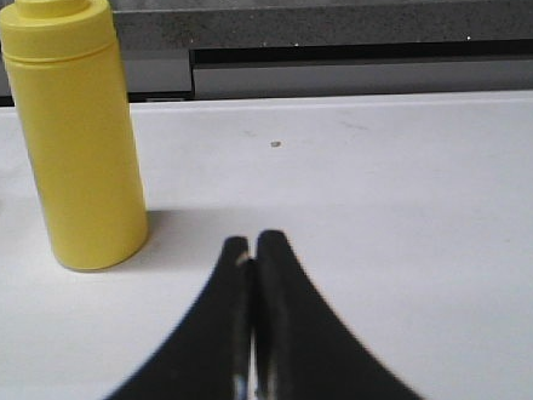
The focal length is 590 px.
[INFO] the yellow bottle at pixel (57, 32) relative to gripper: left 4.0 inches, up 0.2 inches, forward 7.8 inches
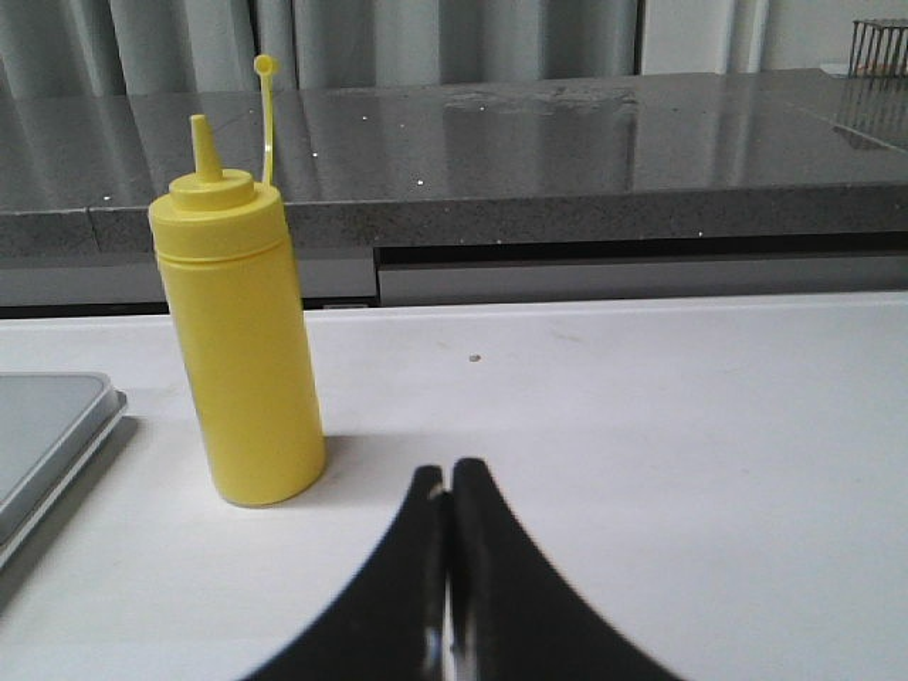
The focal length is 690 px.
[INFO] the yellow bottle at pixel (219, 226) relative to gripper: left 4.0 inches, up 0.2 inches, forward 7.8 inches
